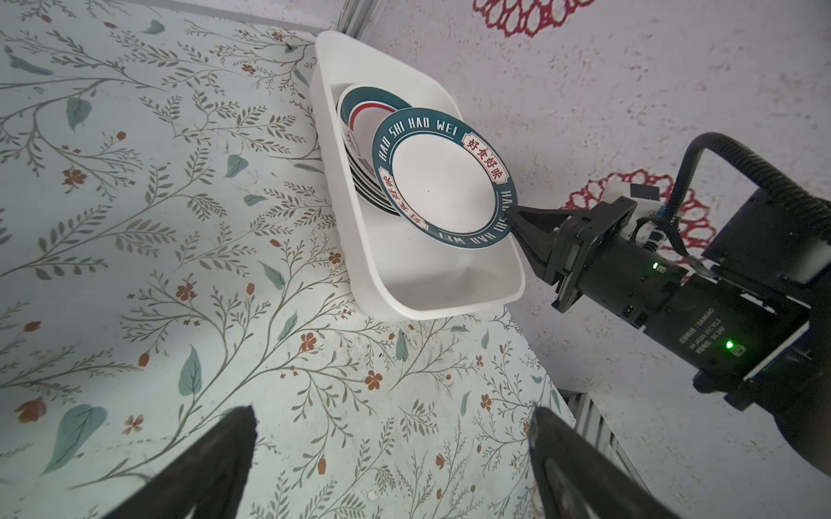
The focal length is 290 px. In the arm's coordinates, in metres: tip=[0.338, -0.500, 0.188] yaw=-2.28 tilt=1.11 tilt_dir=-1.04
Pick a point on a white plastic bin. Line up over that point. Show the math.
White plastic bin: pixel (359, 251)
Spot straight below the gripper: (268, 434)
Error right in the picture: about 0.038 m
Error up in the picture: about 0.138 m
Picture right, in the arm's axes = (cos(yaw), sin(yaw)) = (cos(-2.28), sin(-2.28)) = (-0.651, -0.759)
Picture up, in the arm's axes = (-sin(yaw), cos(yaw)) = (0.759, -0.651)
Move = error right * picture right + error up * picture up = 0.038 * (-0.651, -0.759) + 0.138 * (0.759, -0.651) = (0.080, -0.119) m
Target = tip + move = (0.338, -0.500) + (0.080, -0.119) = (0.418, -0.619) m
Length of the move = sqrt(0.080^2 + (-0.119)^2) = 0.143 m
Lined up before moving (within 0.02 m)? 0.143 >= 0.02, so no
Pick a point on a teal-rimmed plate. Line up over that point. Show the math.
Teal-rimmed plate: pixel (442, 180)
Spot straight below the gripper: (268, 434)
Error right in the picture: about 0.123 m
Error up in the picture: about 0.242 m
Picture right, in the arm's axes = (cos(yaw), sin(yaw)) = (cos(-2.28), sin(-2.28)) = (-0.651, -0.759)
Picture up, in the arm's axes = (-sin(yaw), cos(yaw)) = (0.759, -0.651)
Move = error right * picture right + error up * picture up = 0.123 * (-0.651, -0.759) + 0.242 * (0.759, -0.651) = (0.104, -0.251) m
Target = tip + move = (0.338, -0.500) + (0.104, -0.251) = (0.442, -0.751) m
Length of the move = sqrt(0.104^2 + (-0.251)^2) = 0.272 m
Lined up before moving (within 0.02 m)? 0.272 >= 0.02, so no
